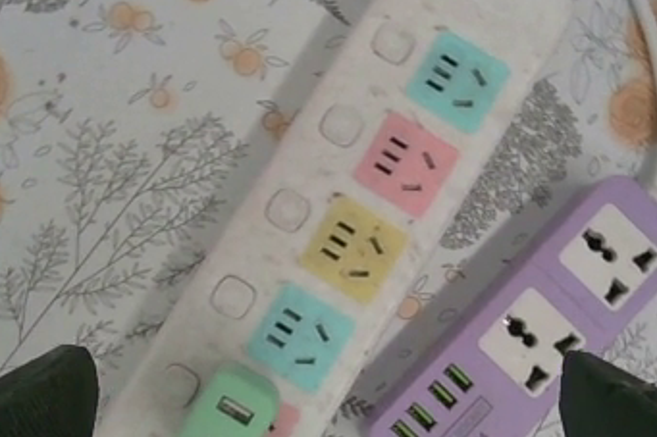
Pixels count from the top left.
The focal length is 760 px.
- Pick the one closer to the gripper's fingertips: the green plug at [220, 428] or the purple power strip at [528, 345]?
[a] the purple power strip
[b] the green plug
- b
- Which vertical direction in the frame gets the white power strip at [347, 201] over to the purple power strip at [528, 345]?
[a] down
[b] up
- a
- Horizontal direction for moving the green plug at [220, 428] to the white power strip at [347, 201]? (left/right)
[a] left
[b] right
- b
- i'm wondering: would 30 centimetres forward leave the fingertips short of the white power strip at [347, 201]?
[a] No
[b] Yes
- a
